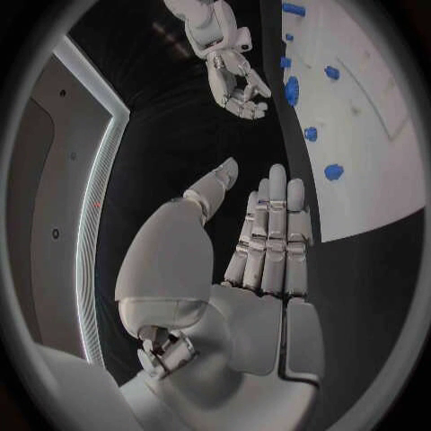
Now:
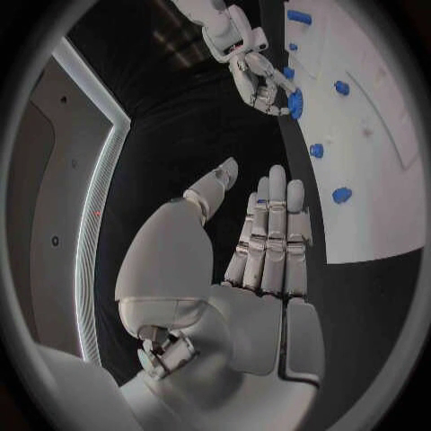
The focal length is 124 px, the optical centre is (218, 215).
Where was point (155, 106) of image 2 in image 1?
[155, 97]
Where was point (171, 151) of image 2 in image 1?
[170, 140]
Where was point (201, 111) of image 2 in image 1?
[201, 101]
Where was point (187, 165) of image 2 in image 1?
[186, 154]
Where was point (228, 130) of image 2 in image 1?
[227, 120]
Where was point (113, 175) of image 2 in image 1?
[113, 166]
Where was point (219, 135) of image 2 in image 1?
[218, 124]
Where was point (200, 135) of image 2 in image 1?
[200, 124]
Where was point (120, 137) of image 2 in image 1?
[119, 129]
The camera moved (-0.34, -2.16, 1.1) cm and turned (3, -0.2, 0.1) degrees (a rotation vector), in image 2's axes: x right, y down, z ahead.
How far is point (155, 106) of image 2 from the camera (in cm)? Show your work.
Match in image 1: (155, 97)
Lens distortion: too large to triangulate
Depth ≈ 128.8 cm
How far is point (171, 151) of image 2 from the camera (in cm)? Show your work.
Match in image 1: (170, 140)
Lens distortion: too large to triangulate
Depth ≈ 93.9 cm
